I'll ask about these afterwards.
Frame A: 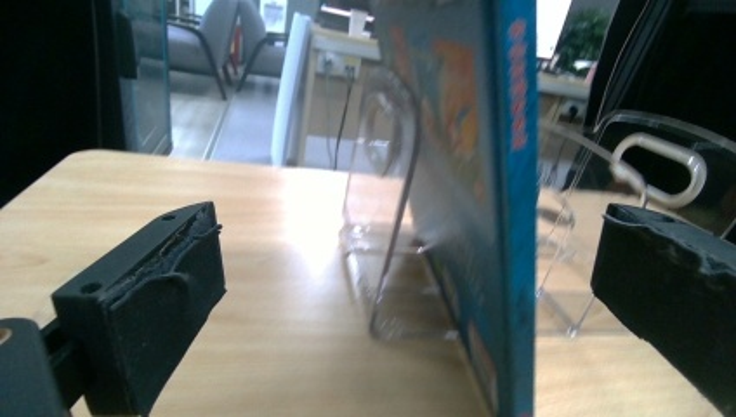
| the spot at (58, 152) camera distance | 101.4 centimetres. |
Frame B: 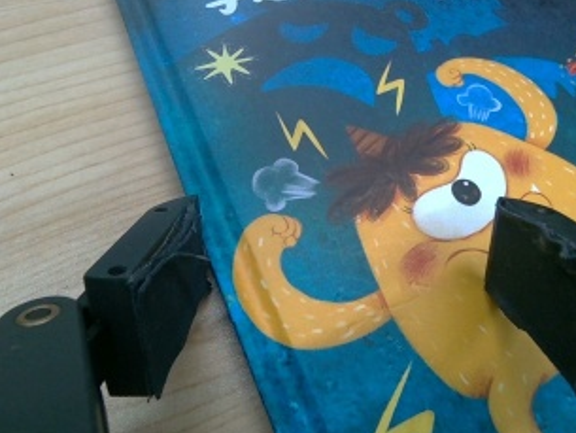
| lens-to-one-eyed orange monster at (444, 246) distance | 9.7 centimetres. |
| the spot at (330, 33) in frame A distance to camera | 140.1 centimetres. |
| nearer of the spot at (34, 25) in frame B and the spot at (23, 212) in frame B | The spot at (23, 212) in frame B. |
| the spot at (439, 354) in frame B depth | 8.7 centimetres. |
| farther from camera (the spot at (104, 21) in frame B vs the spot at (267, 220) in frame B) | The spot at (104, 21) in frame B. |
